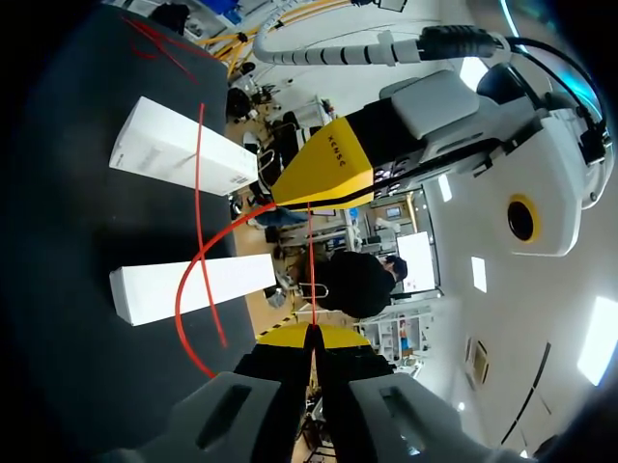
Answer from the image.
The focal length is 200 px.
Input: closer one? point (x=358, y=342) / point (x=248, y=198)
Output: point (x=358, y=342)
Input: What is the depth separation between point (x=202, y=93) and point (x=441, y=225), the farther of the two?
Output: 398.0 centimetres
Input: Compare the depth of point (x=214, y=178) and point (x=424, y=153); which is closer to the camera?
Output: point (x=424, y=153)
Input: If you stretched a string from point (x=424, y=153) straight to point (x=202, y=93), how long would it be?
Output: 57.6 centimetres
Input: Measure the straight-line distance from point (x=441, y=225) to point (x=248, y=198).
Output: 459.4 centimetres
